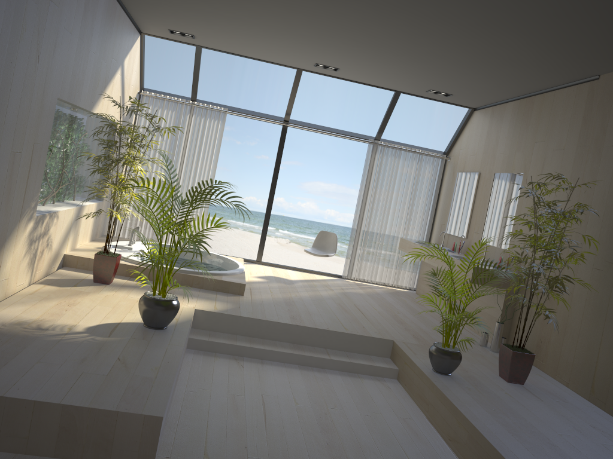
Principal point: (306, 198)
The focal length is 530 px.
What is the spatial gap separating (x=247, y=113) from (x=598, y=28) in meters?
4.77

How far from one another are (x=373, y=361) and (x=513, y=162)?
290 centimetres

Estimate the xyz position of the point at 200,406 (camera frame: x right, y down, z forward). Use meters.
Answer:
(-0.67, 1.33, 3.37)

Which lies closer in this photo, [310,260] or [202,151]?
[202,151]

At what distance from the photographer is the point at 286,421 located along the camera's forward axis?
341cm

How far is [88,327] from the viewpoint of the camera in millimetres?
3651

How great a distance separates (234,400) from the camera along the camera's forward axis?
3568mm

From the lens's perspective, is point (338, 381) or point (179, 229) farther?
point (338, 381)

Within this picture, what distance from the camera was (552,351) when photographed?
475 cm

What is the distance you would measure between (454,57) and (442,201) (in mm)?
3087

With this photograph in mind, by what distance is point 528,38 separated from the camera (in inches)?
168

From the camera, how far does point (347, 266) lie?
25.4ft

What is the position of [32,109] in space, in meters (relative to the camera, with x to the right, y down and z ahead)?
(-1.95, -0.63, 3.77)

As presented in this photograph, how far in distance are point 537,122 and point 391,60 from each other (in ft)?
5.61

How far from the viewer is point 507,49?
462cm

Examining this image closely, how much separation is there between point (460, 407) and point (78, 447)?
7.67 feet

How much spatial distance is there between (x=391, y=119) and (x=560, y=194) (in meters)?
13.1

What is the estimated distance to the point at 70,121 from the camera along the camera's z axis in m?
4.80

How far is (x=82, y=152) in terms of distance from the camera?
16.2ft

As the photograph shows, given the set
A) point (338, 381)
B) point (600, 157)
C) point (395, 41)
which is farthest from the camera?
point (395, 41)

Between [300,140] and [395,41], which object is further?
[300,140]

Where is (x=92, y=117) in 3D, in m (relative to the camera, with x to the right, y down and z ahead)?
(-2.21, -0.83, 5.47)

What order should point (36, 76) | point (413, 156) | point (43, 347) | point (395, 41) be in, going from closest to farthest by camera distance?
point (43, 347) → point (36, 76) → point (395, 41) → point (413, 156)
